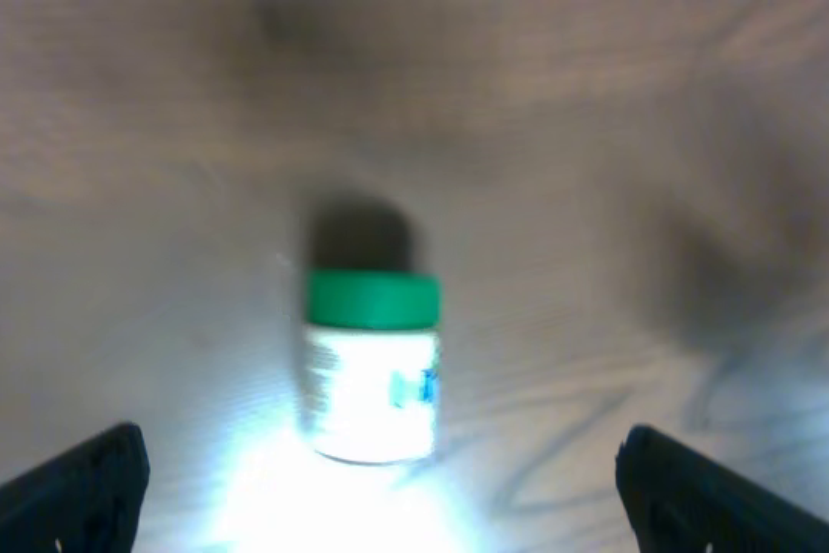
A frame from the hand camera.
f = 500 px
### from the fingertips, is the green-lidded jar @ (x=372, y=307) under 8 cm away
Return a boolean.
False

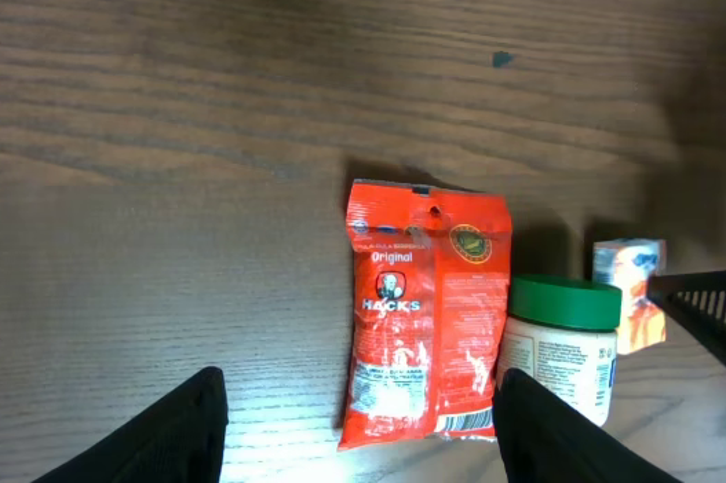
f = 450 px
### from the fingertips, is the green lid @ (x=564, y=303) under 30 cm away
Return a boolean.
True

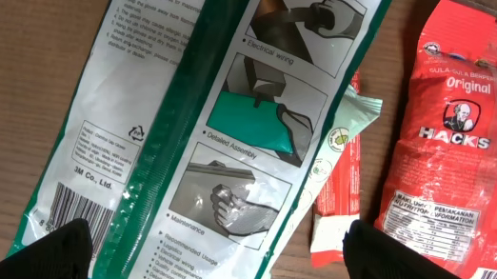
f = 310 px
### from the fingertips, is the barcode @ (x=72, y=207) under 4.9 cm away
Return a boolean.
False

